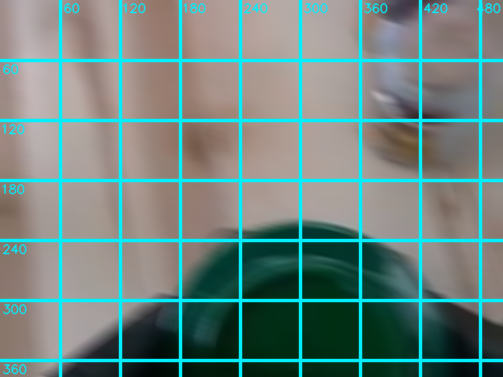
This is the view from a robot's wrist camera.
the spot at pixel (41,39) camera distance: 28 centimetres
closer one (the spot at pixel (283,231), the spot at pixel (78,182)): the spot at pixel (283,231)
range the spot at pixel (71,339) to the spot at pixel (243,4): 18 centimetres
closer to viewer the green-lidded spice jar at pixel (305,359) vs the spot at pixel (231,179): the green-lidded spice jar at pixel (305,359)
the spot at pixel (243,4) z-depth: 27 centimetres
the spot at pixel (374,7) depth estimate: 23 centimetres
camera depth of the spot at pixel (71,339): 22 centimetres
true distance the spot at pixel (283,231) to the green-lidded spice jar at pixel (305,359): 2 centimetres
